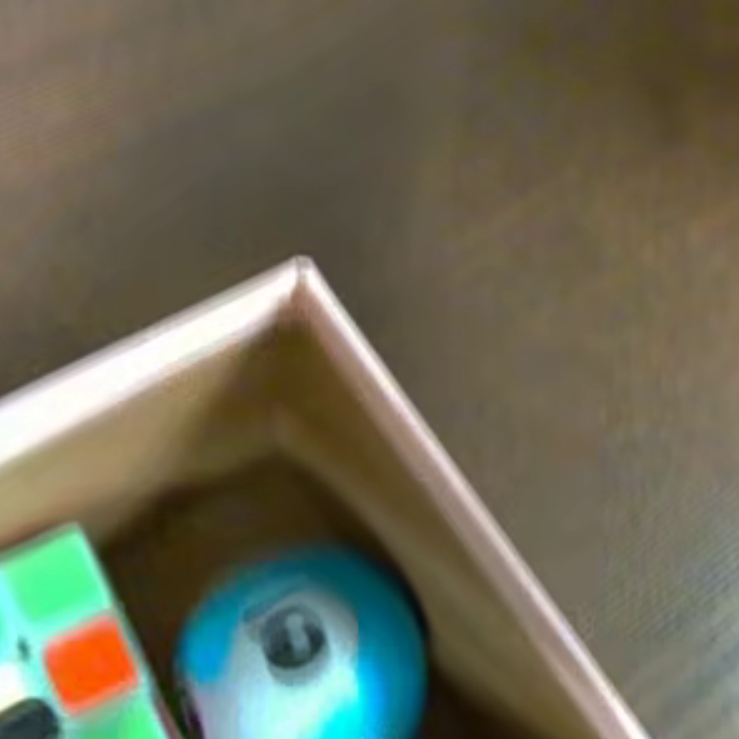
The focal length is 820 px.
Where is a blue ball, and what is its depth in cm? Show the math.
Pixel: (301, 660)
Edge pixels: (195, 708), (424, 654)
Size in pixels = √((424 - 195)² + (708 - 654)²) = 235 px
Real size ≈ 5.0 cm
Depth = focal length · real size / size in pixels = 820 · 5.0 / 235 = 17.4 cm
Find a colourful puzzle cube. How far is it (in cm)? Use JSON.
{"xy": [13, 635], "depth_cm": 16.1}
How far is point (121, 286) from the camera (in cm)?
25.3
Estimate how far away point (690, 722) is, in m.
0.247
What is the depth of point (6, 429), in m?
0.136
